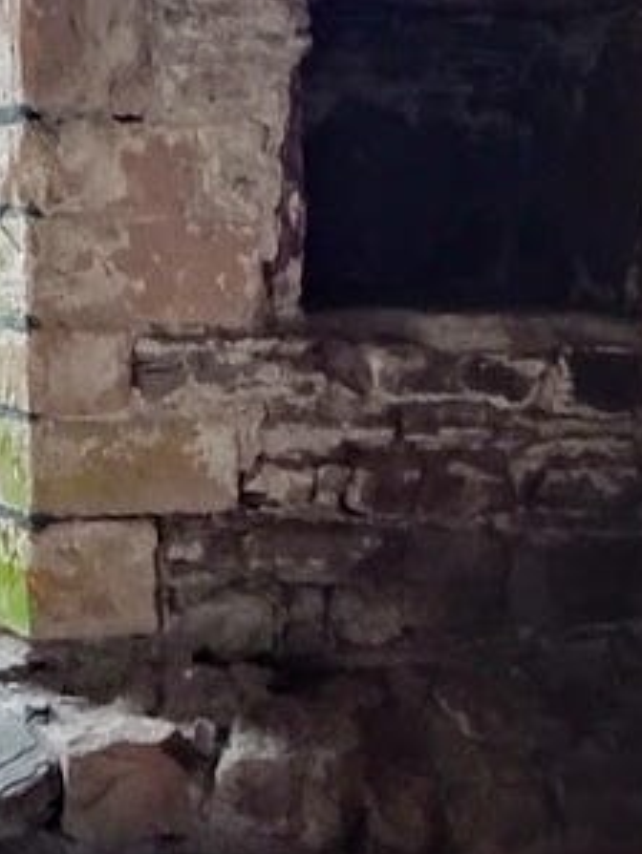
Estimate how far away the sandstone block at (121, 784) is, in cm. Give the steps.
Opposite edges: (61, 782), (201, 782)
Actual size ≈ 27.5 cm
Size in the image = 201 − 61 = 140 px
Focal length ≈ 1500 px
Distance = focal length × actual size ÷ size in the image = 1500 × 27.5 ÷ 140 = 294.6 cm
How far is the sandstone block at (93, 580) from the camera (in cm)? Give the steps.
Opposite edges: (28, 583), (157, 582)
Actual size ≈ 27.8 cm
Size in the image = √((157 − 28)² + (583 − 582)²) = 129 px
Distance = focal length × actual size ÷ size in the image = 1500 × 27.8 ÷ 129 = 323.3 cm
